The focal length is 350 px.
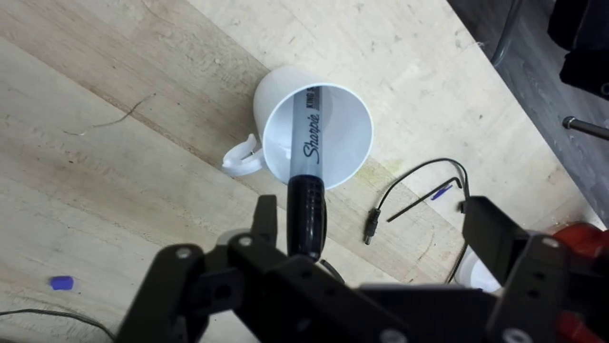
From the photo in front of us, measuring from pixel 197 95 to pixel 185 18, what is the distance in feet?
0.177

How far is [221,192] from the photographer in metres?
0.309

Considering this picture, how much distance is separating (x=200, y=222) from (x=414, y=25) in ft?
0.819

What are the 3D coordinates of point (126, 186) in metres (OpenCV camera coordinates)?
(-0.147, 0.011, 0.284)

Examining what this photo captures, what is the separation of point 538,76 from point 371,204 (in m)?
1.396

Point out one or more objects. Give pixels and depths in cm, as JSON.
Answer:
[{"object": "cup handle", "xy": [242, 159], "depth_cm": 22.9}, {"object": "marker", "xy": [306, 209], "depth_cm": 20.2}]

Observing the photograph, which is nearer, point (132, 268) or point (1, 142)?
point (1, 142)

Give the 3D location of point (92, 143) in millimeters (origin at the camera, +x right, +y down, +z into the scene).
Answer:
(-161, -22, 263)

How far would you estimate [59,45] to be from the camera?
9.07 inches

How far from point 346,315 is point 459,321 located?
3.0 cm

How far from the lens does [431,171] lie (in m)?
0.358

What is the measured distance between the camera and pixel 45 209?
0.906ft

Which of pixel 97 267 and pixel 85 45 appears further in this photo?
pixel 97 267

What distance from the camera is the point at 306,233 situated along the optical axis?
0.645ft

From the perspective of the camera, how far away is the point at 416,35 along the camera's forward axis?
11.44 inches

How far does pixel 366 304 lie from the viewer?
0.079 metres

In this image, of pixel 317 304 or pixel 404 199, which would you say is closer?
pixel 317 304

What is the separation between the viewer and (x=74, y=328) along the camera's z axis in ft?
1.094
